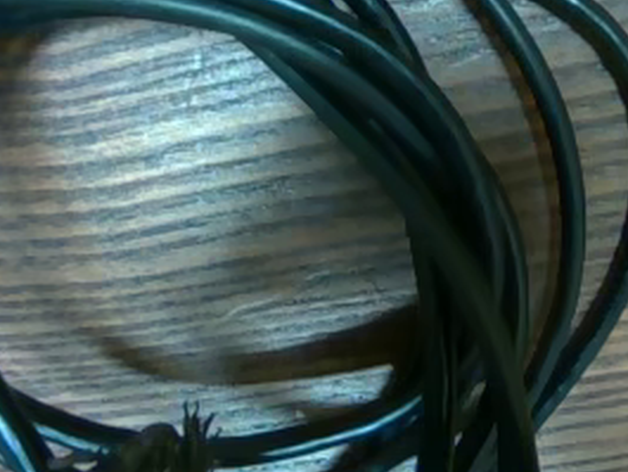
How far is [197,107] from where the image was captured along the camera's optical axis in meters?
0.126

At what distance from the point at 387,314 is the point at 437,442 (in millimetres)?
22

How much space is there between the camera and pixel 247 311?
0.434 ft

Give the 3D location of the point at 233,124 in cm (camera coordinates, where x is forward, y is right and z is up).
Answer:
(12.6, -1.2, 1.8)

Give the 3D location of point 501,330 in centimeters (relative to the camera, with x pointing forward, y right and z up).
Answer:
(10.9, 2.7, -1.4)

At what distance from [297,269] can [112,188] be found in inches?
1.27

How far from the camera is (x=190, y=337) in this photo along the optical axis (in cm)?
13.4

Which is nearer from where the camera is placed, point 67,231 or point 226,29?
point 226,29

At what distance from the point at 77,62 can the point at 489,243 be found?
2.77 inches

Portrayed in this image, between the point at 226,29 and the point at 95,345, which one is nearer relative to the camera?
the point at 226,29

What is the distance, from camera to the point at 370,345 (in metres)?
0.131

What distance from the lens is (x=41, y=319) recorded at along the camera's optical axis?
5.37 inches

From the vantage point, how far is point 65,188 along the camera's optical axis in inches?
5.16

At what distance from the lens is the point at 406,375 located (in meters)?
0.132

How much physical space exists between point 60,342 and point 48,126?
0.036 metres

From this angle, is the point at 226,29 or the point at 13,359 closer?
the point at 226,29

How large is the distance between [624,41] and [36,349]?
10.8 centimetres

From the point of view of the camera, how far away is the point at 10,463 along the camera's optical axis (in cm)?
10.7

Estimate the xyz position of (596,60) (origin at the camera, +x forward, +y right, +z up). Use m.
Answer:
(0.117, 0.045, 0.028)

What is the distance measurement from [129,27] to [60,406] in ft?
0.211

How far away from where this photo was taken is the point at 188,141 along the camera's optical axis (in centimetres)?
12.7
